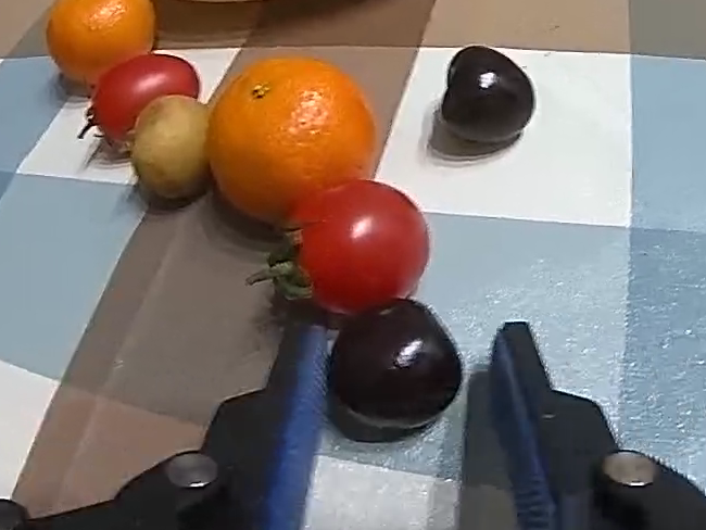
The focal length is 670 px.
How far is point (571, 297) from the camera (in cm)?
14.2
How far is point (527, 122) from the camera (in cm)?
16.9
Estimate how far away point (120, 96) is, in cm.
18.4
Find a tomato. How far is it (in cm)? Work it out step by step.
Position in the image: (360, 237)
Endpoints: (293, 214), (416, 284)
Span in the image = sqrt((416 - 293)**2 + (284 - 214)**2) = 142 px
Actual span ~ 2.9 cm
Distance from the camera = focal length * actual span / span in the image = 670 * 2.9 / 142 = 13.7 cm
